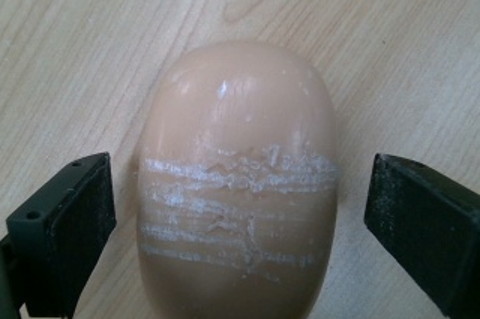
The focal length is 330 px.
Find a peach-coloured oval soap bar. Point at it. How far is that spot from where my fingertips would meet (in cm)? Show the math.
Where the fingertips would meet: at (236, 172), depth ≈ 11.2 cm
Peach-coloured oval soap bar: at (239, 169), depth ≈ 7.5 cm
Ahead = object depth - fingertip depth = 7.5 - 11.2 = -3.7 cm
Right of the fingertips ≈ -0.2 cm
Down from the fingertips ≈ -0.1 cm
Straight-line distance = √(ahead² + right² + down²) = √((-3.7)² + (-0.2)² + (-0.1)²) = 3.7 cm
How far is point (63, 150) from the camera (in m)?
0.11
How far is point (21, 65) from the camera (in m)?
0.11
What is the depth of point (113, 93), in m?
0.11
